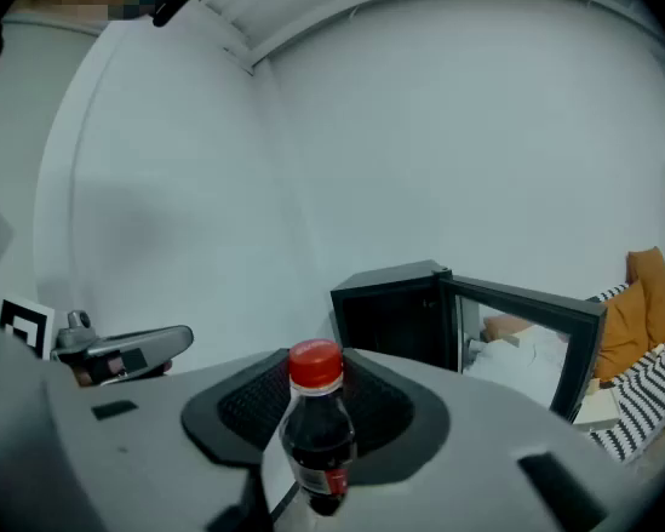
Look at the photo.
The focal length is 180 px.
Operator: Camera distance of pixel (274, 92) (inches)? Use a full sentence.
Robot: The range from the camera to pixel (274, 92) is 34.2 in.
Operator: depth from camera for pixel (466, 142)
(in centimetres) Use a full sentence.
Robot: The distance between the lens and pixel (466, 142) is 64.2 cm.
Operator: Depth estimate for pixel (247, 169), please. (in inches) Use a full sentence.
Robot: The camera sees pixel (247, 169) at a depth of 30.6 in.
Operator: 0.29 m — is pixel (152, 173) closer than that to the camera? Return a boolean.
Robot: False
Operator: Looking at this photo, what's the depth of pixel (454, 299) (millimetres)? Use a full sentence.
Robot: Pixel (454, 299) sits 432 mm from the camera.
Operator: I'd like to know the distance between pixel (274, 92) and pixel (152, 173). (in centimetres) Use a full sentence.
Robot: The direct distance between pixel (274, 92) and pixel (152, 173) works out to 99.8 cm.
